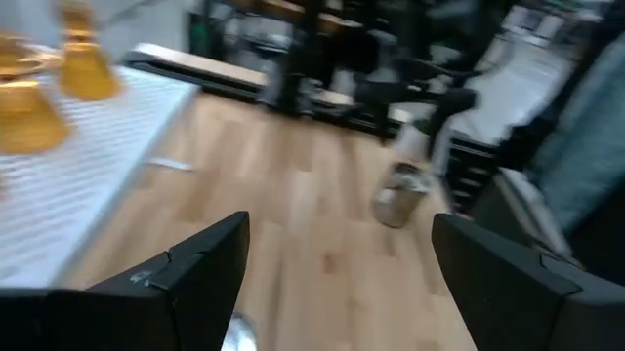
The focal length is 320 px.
Input: What's the depth of the spot at pixel (563, 185) in this frame?
Output: 0.781 m
Input: Using depth, how far is the spot at pixel (480, 25) from the spot at pixel (107, 175)?
Output: 0.445 m
Input: Who is nearer to the camera, the spot at pixel (413, 82) or the spot at pixel (264, 32)?
Output: the spot at pixel (413, 82)
